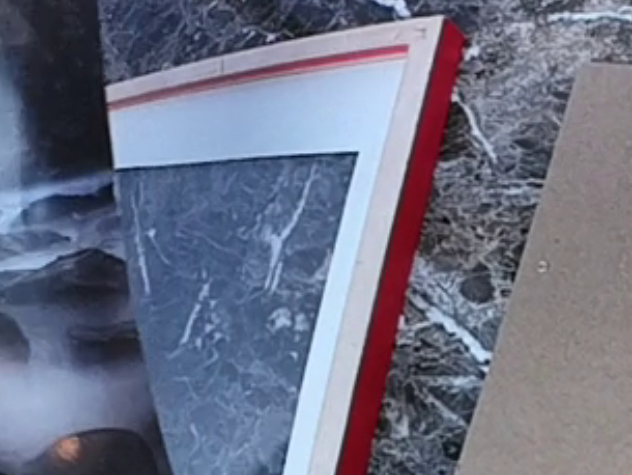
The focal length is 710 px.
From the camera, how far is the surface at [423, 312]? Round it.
30 centimeters.

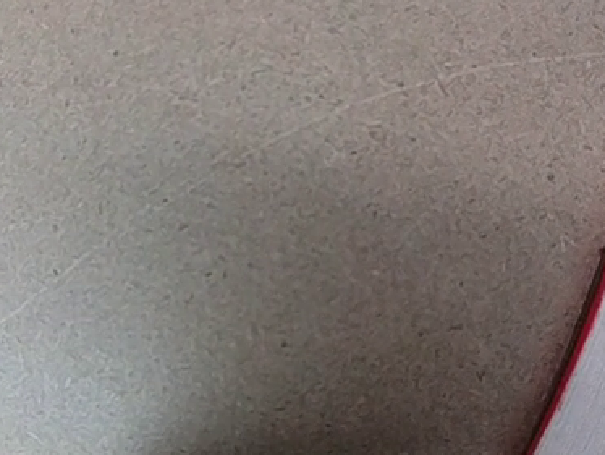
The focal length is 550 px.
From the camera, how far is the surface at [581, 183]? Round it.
9 centimeters.

